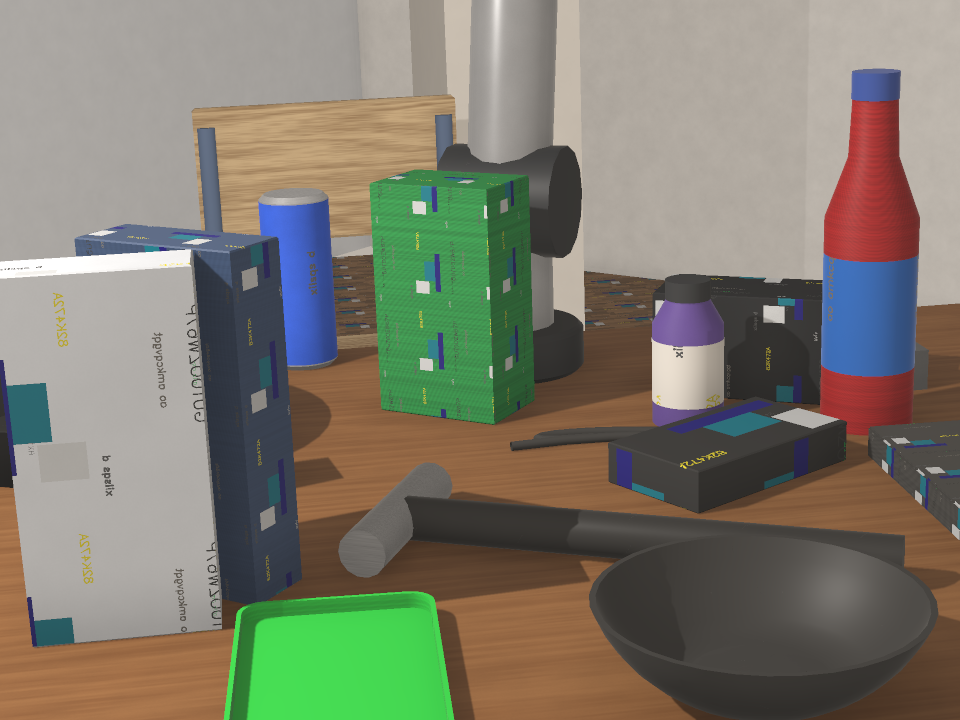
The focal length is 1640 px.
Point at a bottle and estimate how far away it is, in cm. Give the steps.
Location: (870, 268)
Edge pixels: (865, 435), (876, 69)
Apparent size = √((876 − 865)² + (435 − 69)²) = 366 px
Physical size ≈ 23.4 cm
Depth = focal length × physical size / apparent size = 1640 × 23.4 / 366 = 104.9 cm
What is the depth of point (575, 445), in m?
1.063
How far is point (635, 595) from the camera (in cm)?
76.5
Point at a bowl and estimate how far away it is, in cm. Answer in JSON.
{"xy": [763, 622], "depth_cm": 77.6}
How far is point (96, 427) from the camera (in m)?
0.773
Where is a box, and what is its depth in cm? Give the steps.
Location: (109, 446)
Edge pixels: (91, 256), (123, 638)
Apparent size = √((123 − 91)² + (638 − 256)²) = 383 px
Physical size ≈ 18.8 cm
Depth = focal length × physical size / apparent size = 1640 × 18.8 / 383 = 80.5 cm
